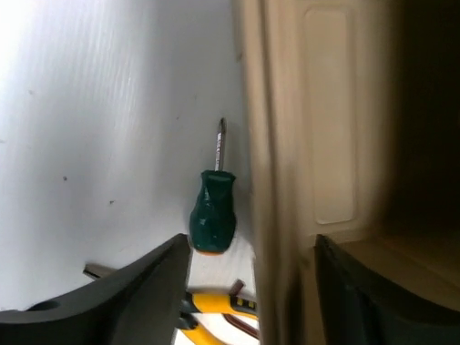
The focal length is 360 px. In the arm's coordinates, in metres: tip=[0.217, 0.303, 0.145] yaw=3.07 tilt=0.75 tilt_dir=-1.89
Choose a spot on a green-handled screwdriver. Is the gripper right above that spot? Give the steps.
Green-handled screwdriver: pixel (213, 219)
Where the gripper would land: (225, 202)
Offset right in the image ≈ -0.008 m
Offset up in the image ≈ -0.012 m
Image right, in the arm's axes = (cos(yaw), sin(yaw)) = (cos(3.07), sin(3.07)) = (-0.997, 0.072)
Image up, in the arm's axes = (-sin(yaw), cos(yaw)) = (-0.072, -0.997)
Move = offset right * image right + offset up * image up = -0.008 * (-0.997, 0.072) + (-0.012) * (-0.072, -0.997) = (0.009, 0.011) m
Goal = tip + move = (0.217, 0.303) + (0.009, 0.011) = (0.226, 0.314) m
Length of the move = sqrt(0.009^2 + 0.011^2) = 0.014 m
Lined up (within 0.02 m)? 0.014 < 0.02, so yes
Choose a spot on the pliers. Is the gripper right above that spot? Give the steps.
Pliers: pixel (195, 302)
Where the gripper would land: (225, 202)
Offset right in the image ≈ -0.022 m
Offset up in the image ≈ -0.080 m
Image right, in the arm's axes = (cos(yaw), sin(yaw)) = (cos(3.07), sin(3.07)) = (-0.997, 0.072)
Image up, in the arm's axes = (-sin(yaw), cos(yaw)) = (-0.072, -0.997)
Move = offset right * image right + offset up * image up = -0.022 * (-0.997, 0.072) + (-0.080) * (-0.072, -0.997) = (0.028, 0.078) m
Goal = tip + move = (0.217, 0.303) + (0.028, 0.078) = (0.245, 0.381) m
Length of the move = sqrt(0.028^2 + 0.078^2) = 0.083 m
Lined up (within 0.02 m)? 0.083 >= 0.02, so no
